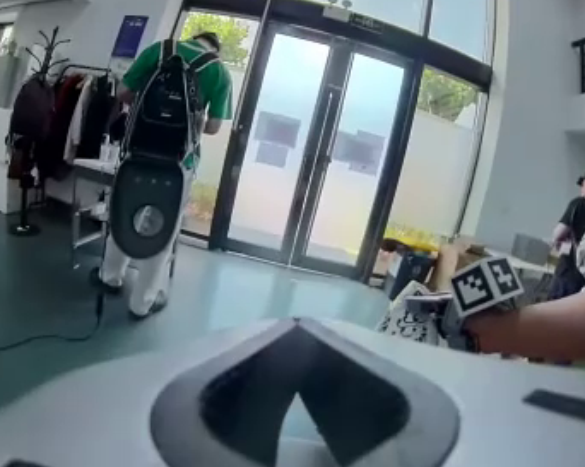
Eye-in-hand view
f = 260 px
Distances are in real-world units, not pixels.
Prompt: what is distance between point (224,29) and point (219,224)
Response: 2.066 m or so.

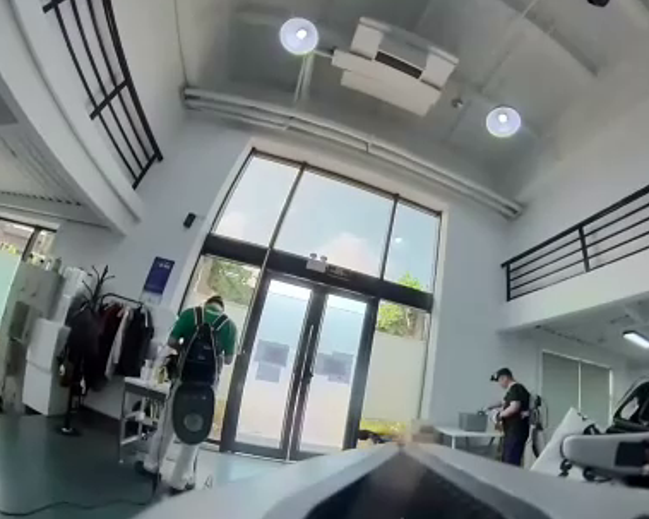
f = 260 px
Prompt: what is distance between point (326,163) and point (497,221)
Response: 3.482 m or so.

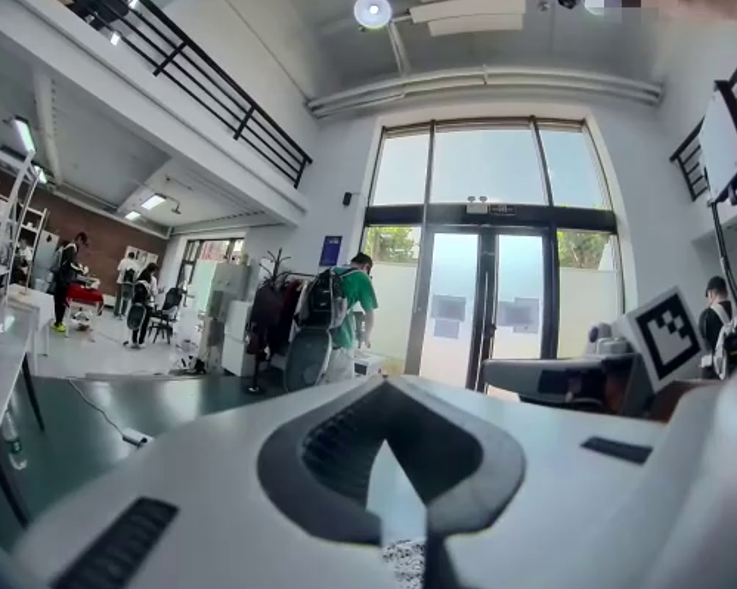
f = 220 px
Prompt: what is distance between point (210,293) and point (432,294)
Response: 3.362 m or so.

